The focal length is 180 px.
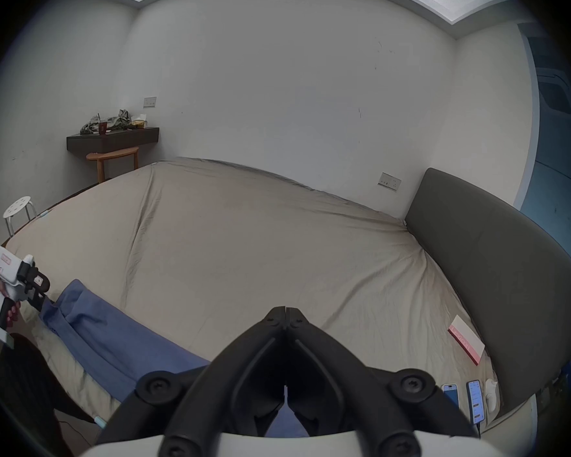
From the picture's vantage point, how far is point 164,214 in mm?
608

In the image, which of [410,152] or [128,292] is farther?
[410,152]

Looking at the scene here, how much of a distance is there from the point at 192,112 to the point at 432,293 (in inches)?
76.85

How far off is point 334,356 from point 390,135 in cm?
148.0

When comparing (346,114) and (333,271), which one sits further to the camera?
(346,114)

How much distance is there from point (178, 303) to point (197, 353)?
0.416 feet

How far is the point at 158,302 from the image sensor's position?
0.33 metres

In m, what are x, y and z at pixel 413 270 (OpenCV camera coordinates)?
(0.594, 0.191, 0.713)

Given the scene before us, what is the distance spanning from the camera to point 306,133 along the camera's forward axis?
3.953ft

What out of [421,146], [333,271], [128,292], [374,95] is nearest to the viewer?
[128,292]

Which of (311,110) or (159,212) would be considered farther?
(311,110)

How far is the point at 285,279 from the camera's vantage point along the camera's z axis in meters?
0.51

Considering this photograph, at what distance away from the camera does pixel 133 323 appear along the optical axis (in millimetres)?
256

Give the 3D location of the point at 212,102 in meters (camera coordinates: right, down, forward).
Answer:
(-0.566, -0.986, 1.157)

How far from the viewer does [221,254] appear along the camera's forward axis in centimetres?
52.1

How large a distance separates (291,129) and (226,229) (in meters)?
0.94

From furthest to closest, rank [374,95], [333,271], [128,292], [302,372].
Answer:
[374,95], [333,271], [128,292], [302,372]

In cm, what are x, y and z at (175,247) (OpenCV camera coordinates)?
(-32.5, 5.6, 48.5)

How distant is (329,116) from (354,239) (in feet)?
2.91

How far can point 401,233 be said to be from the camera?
1085 millimetres

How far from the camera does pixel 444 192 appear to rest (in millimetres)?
883

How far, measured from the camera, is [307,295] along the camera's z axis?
1.537 ft

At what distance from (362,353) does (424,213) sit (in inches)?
45.59
